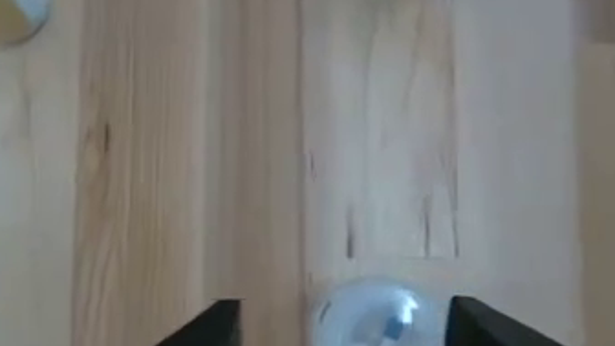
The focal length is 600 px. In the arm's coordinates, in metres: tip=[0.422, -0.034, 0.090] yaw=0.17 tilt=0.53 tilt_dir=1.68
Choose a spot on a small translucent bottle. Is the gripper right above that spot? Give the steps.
Small translucent bottle: at (379, 339)
Where the gripper would land: (310, 323)
Offset right in the picture ≈ 0.023 m
Offset up in the picture ≈ -0.005 m
Picture right, in the arm's axes = (cos(yaw), sin(yaw)) = (cos(0.17), sin(0.17)) = (0.986, 0.169)
Picture up, in the arm's axes = (-sin(yaw), cos(yaw)) = (-0.169, 0.986)
Move = offset right * picture right + offset up * picture up = 0.023 * (0.986, 0.169) + (-0.005) * (-0.169, 0.986) = (0.024, -0.001) m
Goal = tip + move = (0.422, -0.034) + (0.024, -0.001) = (0.446, -0.035) m
Length of the move = sqrt(0.024^2 + (-0.001)^2) = 0.024 m
Lined up (within 0.02 m)? 0.024 >= 0.02, so no
